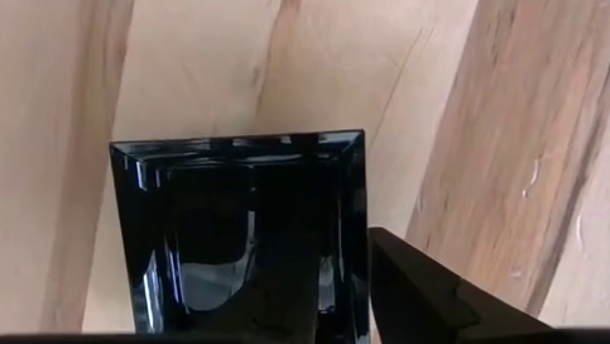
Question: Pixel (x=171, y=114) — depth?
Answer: 11.6cm

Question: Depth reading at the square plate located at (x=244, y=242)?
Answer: 10.5cm

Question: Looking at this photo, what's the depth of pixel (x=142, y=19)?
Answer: 11.1cm

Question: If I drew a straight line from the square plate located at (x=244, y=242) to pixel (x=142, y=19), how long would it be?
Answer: 6.7cm

